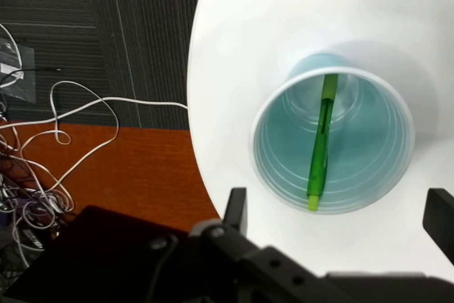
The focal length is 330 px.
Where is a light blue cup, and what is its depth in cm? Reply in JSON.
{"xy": [371, 144], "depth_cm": 24.0}
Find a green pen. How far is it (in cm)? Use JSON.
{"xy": [318, 165], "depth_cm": 22.5}
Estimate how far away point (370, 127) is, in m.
0.248
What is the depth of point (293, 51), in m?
0.272
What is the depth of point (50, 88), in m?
1.050
